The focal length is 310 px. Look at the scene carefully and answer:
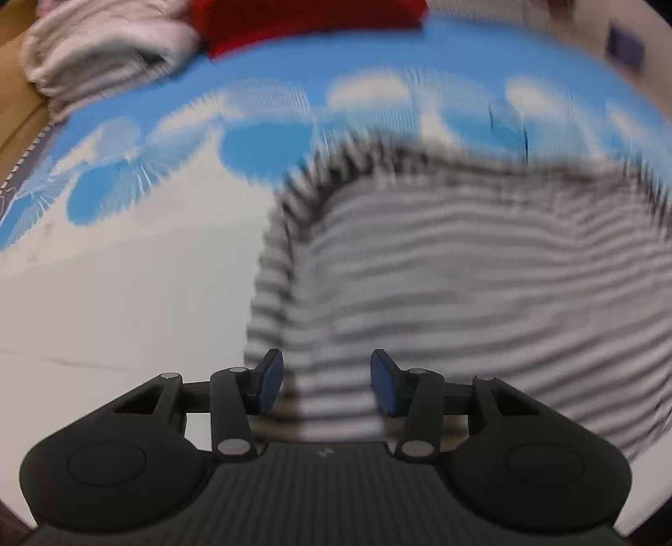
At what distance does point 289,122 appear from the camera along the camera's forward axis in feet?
1.253

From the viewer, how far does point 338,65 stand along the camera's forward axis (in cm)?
48.5

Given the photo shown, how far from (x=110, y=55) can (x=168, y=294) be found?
0.785 m

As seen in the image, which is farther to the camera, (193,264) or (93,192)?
(93,192)

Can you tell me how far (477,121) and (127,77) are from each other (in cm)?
83.3

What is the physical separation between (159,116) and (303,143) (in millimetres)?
347

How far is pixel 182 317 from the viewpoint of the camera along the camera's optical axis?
24.5 centimetres

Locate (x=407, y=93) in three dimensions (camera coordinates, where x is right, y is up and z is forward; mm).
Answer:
(121, 283, 406)

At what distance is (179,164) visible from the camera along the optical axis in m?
0.364

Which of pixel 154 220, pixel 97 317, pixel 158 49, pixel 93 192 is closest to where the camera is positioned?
pixel 97 317

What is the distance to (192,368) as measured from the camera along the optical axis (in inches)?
8.72

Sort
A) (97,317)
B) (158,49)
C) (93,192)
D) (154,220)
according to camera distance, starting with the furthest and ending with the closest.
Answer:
(158,49) > (93,192) > (154,220) > (97,317)

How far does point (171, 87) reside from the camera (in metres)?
0.549

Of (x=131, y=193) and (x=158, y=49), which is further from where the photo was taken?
(x=158, y=49)

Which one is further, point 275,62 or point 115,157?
point 275,62

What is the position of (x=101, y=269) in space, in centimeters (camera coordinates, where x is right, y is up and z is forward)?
(-25.9, 1.0, 28.7)

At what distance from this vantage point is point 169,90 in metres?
0.542

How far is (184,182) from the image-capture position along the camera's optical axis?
0.342 metres

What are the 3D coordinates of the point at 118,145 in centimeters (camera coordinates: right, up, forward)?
(-38.8, 24.6, 44.0)

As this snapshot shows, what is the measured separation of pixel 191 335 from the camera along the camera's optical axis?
0.236 meters

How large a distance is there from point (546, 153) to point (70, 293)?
0.627 metres

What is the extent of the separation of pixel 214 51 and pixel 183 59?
0.084 metres

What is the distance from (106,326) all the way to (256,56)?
2.100 ft
